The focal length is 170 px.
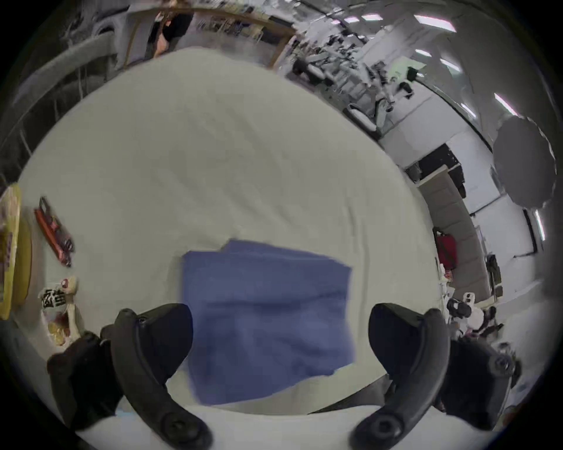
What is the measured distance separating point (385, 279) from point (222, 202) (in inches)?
15.62

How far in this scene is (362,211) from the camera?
407mm

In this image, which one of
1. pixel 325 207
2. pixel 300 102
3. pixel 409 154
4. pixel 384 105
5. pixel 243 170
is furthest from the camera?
pixel 409 154

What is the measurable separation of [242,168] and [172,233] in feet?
0.523

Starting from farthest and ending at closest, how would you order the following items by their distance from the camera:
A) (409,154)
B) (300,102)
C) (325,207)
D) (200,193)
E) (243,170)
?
(409,154)
(300,102)
(325,207)
(243,170)
(200,193)

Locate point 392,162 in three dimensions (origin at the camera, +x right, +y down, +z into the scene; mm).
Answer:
(799, -456, 979)

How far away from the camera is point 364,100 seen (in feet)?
10.345

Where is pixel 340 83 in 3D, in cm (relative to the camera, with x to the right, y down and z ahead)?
(147.4, -353.7, 299.9)

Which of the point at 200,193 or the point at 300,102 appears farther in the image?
the point at 300,102

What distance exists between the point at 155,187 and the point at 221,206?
0.104 meters

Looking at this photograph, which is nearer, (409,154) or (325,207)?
(325,207)

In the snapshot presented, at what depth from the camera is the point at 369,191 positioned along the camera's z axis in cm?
49.1

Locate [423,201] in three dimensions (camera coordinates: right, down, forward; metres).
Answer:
(1.216, -0.204, 1.086)

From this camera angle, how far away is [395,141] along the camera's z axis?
249.8 centimetres

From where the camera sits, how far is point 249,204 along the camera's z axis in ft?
0.826

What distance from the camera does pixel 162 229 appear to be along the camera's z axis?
17.6cm

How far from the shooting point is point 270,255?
0.231 metres

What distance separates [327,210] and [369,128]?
8.176 ft

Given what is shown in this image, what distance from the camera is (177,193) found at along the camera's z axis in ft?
0.664

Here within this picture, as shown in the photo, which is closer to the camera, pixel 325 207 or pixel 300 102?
pixel 325 207

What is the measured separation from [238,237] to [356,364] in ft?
1.019

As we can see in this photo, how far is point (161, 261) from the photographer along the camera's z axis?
0.162 m

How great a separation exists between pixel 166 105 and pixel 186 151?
17.5cm
